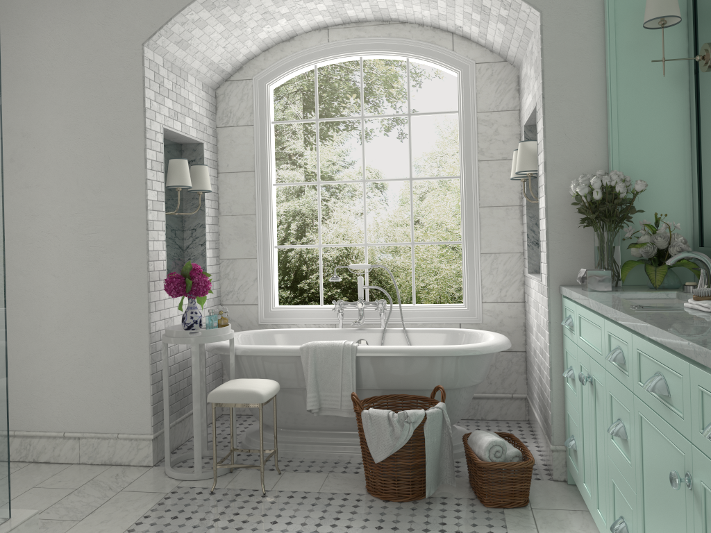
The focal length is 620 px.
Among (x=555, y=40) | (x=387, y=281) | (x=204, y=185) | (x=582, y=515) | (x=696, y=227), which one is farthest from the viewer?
(x=387, y=281)

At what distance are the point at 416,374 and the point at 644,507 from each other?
75.7 inches

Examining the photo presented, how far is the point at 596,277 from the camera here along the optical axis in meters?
3.15

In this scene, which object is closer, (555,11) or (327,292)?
(555,11)

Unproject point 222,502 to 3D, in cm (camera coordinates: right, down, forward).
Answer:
(-74, 145, 341)

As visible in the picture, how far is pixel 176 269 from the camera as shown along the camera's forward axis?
4795 millimetres

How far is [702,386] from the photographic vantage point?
154cm

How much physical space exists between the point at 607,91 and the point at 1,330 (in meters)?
3.38

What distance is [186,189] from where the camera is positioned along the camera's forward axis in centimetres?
494

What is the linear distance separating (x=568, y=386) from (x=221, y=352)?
7.11 feet

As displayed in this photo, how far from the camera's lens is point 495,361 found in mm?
4825

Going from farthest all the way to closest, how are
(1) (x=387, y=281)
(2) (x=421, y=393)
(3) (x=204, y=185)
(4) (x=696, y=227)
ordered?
(1) (x=387, y=281) > (3) (x=204, y=185) > (2) (x=421, y=393) > (4) (x=696, y=227)

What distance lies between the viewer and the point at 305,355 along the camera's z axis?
3.90 metres

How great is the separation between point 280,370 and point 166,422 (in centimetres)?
78

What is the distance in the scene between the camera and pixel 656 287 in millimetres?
3033

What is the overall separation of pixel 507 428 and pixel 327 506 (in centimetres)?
183

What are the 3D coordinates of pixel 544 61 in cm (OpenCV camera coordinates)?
(111, -105, 360)

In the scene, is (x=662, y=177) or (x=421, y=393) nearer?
(x=662, y=177)

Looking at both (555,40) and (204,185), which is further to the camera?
(204,185)

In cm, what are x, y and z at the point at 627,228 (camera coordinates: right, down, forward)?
(151, -7, 341)

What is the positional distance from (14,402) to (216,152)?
94.3 inches

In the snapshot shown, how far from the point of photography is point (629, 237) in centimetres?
337

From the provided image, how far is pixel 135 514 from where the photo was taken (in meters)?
3.28
